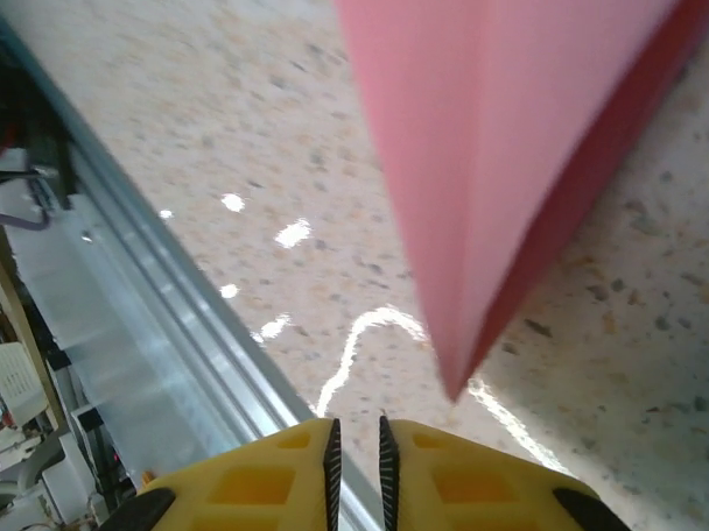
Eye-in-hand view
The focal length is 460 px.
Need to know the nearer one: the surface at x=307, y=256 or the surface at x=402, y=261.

surface at x=402, y=261

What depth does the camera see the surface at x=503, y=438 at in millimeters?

105

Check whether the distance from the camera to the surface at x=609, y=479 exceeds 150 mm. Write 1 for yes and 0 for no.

0

